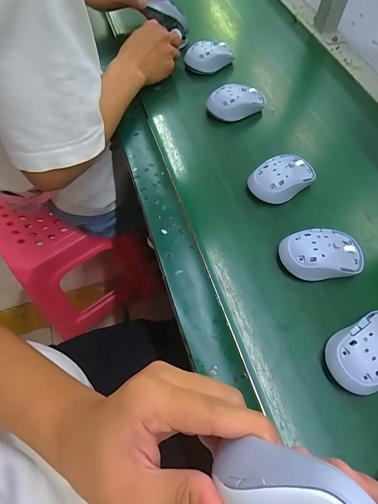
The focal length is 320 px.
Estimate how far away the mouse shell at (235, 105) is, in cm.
52.6
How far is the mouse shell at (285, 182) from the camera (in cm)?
45.1
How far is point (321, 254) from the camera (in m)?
0.374
